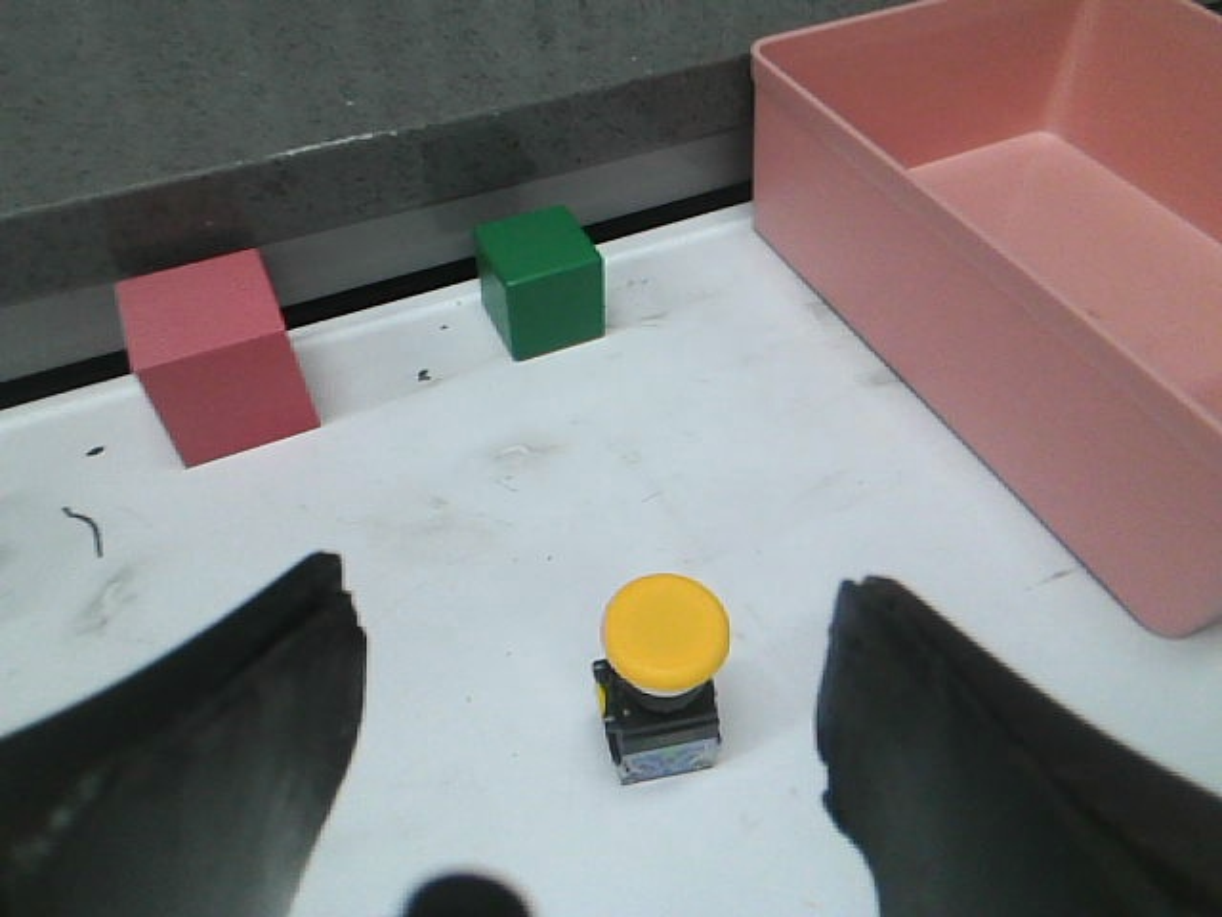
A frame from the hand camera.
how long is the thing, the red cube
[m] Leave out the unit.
0.082
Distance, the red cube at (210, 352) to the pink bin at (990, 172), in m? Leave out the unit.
0.441
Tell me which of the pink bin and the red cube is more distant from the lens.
pink bin
